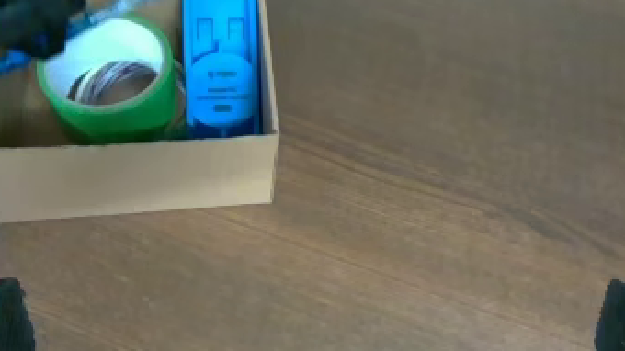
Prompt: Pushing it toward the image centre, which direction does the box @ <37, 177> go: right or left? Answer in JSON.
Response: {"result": "right"}

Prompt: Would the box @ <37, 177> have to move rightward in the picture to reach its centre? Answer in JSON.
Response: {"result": "yes"}

